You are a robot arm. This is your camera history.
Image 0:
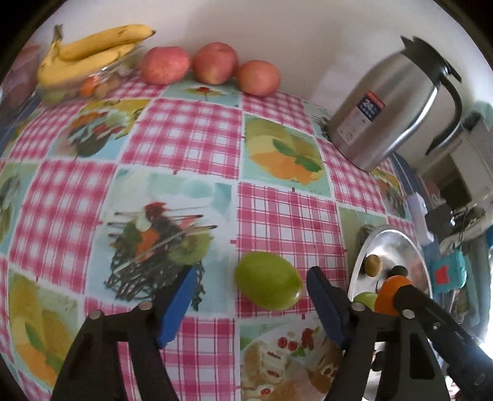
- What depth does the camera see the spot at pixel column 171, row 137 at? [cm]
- roughly 18.0 cm
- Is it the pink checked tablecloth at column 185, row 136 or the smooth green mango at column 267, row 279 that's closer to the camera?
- the smooth green mango
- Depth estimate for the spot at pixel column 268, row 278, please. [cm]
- roughly 11.9 cm
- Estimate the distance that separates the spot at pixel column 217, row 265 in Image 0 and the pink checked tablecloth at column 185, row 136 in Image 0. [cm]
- roughly 14.1 cm
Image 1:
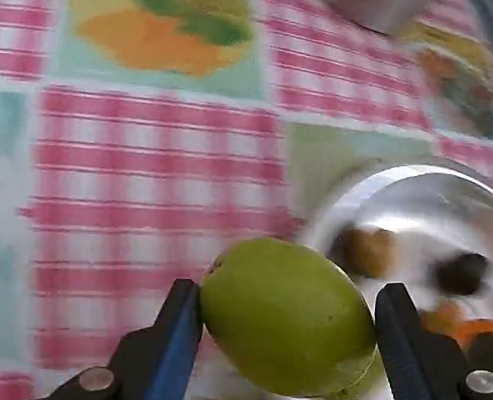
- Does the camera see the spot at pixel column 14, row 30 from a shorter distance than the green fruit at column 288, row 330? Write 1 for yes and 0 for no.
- 0
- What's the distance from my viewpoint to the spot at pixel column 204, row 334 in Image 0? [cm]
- roughly 11.9 cm
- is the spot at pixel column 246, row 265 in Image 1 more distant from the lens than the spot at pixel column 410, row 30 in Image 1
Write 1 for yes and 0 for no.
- 0
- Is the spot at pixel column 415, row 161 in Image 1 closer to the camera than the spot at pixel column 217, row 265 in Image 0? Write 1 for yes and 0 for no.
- 0
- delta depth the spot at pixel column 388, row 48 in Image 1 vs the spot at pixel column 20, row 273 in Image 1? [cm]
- roughly 15.4 cm
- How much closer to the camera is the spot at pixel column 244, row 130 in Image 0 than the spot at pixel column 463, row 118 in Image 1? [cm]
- 10.8 cm
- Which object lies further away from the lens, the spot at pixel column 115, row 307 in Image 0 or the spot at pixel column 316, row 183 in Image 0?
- the spot at pixel column 316, row 183 in Image 0
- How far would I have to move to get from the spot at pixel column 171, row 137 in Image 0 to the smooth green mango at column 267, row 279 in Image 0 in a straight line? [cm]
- roughly 17.2 cm
